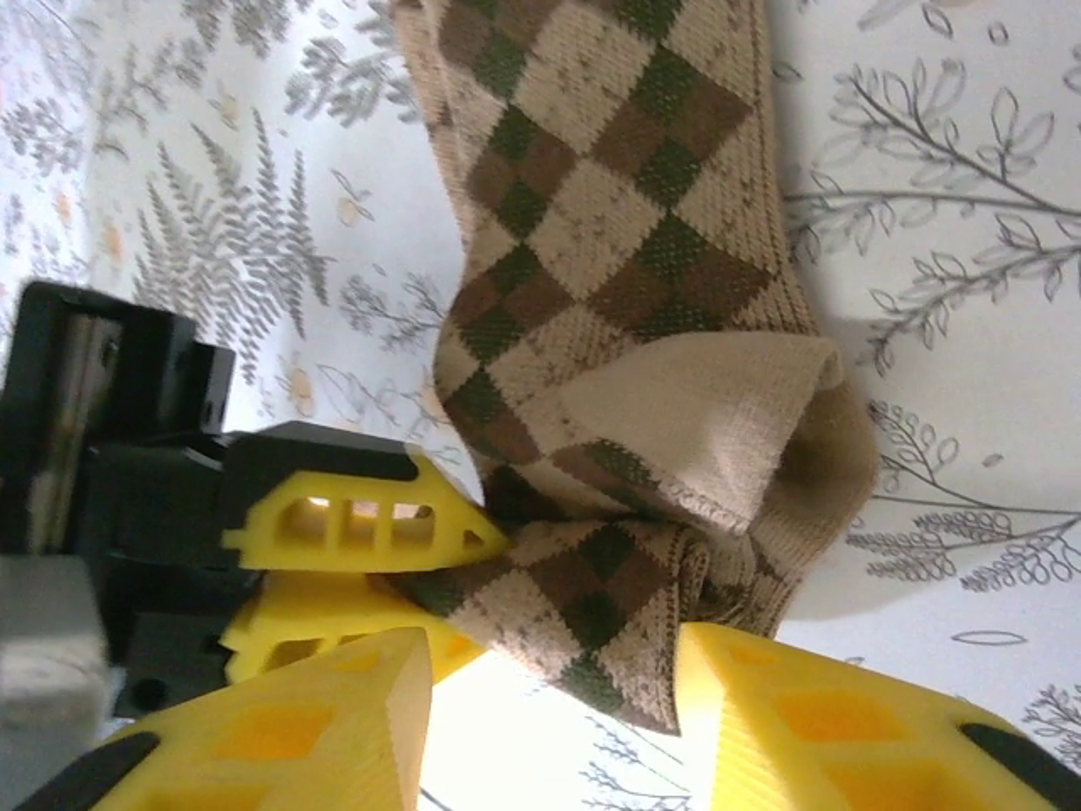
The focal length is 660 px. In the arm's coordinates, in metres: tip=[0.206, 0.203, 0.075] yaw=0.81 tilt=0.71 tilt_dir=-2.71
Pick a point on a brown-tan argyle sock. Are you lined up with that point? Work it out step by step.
Brown-tan argyle sock: pixel (651, 404)
Where the gripper would land, going straight down: (690, 554)
Offset right in the image ≈ -0.006 m
Offset up in the image ≈ 0.030 m
Image right, in the arm's axes = (cos(yaw), sin(yaw)) = (cos(0.81), sin(0.81)) = (0.689, 0.724)
Image up, in the arm's axes = (-sin(yaw), cos(yaw)) = (-0.724, 0.689)
Move = offset right × image right + offset up × image up = -0.006 × (0.689, 0.724) + 0.030 × (-0.724, 0.689) = (-0.026, 0.016) m
Goal = tip + move = (0.206, 0.203) + (-0.026, 0.016) = (0.180, 0.219) m
Distance to move = √((-0.026)² + 0.016²) = 0.031 m
Lined up (within 0.02 m)? 0.031 ≥ 0.02, so no
